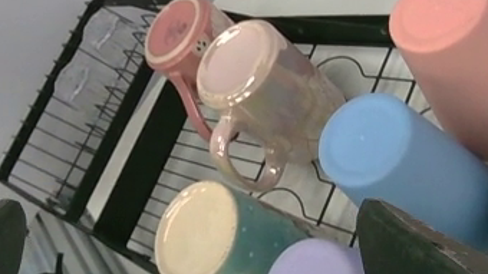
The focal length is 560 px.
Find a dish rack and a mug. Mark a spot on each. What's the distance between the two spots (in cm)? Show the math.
Dish rack: at (352, 48), depth: about 54.6 cm
Mug: at (269, 92), depth: about 44.2 cm
Offset across the image: about 10.6 cm
Depth offset = 54.6 - 44.2 = 10.4 cm
Straight-line distance = sqrt(offset across the image^2 + depth offset^2) = sqrt(10.6^2 + 10.4^2) = 14.8 cm
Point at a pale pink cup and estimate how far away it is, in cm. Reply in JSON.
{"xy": [482, 71], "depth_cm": 32.8}
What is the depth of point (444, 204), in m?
0.327
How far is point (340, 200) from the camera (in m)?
0.482
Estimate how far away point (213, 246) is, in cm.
35.5
